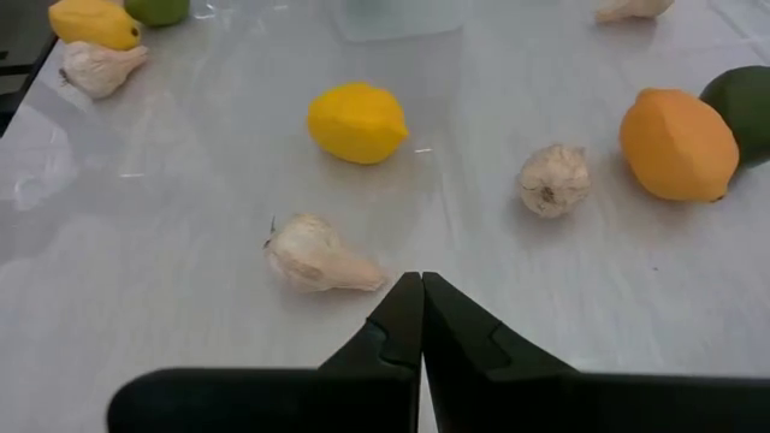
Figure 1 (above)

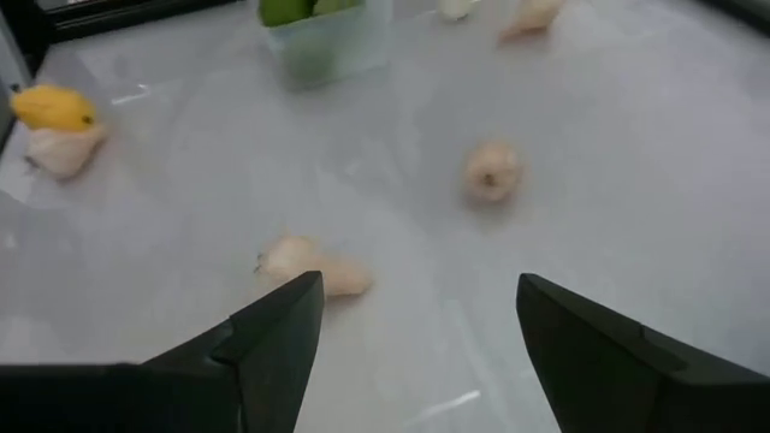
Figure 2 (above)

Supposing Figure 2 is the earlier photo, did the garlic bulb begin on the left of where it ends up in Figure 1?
no

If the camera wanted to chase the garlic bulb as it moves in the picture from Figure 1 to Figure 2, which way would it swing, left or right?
right

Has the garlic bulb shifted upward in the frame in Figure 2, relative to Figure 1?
no

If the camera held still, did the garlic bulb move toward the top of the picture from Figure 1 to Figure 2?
no

